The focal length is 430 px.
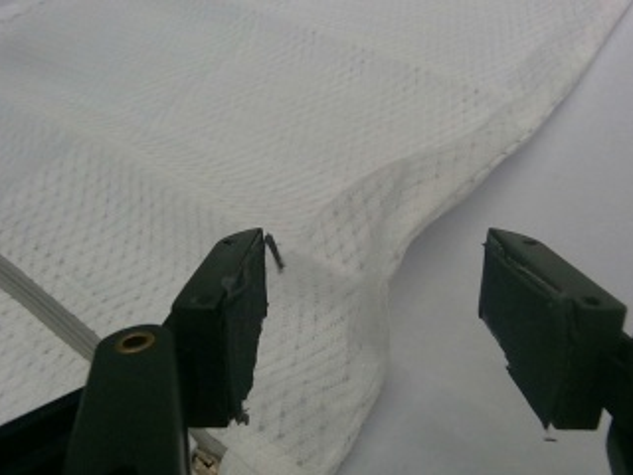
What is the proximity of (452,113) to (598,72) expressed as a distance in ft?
0.291

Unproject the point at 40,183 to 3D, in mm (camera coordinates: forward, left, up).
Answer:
(226, 141, 28)

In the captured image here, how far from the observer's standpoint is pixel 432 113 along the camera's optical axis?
0.227 metres

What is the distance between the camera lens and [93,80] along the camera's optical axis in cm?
27.3

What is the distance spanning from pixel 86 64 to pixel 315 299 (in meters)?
0.230

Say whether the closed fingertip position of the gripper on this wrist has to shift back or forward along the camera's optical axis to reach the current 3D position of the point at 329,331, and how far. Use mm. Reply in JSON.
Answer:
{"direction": "forward", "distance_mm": 56}

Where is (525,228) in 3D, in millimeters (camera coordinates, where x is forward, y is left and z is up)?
(184, -92, 4)

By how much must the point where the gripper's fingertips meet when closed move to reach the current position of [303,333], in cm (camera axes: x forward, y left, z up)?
(5.7, 1.9, -3.1)

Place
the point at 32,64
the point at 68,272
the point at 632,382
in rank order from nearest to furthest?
the point at 632,382 → the point at 68,272 → the point at 32,64

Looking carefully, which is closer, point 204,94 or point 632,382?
point 632,382

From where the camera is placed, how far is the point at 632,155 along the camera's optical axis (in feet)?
0.650

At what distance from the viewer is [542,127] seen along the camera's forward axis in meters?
0.214

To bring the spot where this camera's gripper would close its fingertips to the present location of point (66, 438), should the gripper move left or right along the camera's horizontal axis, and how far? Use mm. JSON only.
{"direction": "left", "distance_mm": 52}

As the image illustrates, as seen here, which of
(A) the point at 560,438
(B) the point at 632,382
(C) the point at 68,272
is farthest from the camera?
(C) the point at 68,272

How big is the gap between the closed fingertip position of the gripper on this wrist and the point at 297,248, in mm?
79

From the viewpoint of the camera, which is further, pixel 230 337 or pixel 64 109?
pixel 64 109

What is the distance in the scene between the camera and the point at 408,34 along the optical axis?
268mm

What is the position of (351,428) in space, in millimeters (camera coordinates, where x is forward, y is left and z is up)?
(148, -12, -66)

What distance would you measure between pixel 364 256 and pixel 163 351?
0.119m

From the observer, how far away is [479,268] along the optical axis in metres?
0.178

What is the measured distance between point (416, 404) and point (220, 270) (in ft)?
0.338

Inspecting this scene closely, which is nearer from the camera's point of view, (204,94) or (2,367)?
(2,367)

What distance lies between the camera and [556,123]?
0.214 meters

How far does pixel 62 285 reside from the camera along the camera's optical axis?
19.2cm

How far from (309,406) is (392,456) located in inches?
1.29

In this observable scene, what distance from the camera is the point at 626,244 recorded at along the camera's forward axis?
0.574 feet

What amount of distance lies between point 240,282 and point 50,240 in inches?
6.52
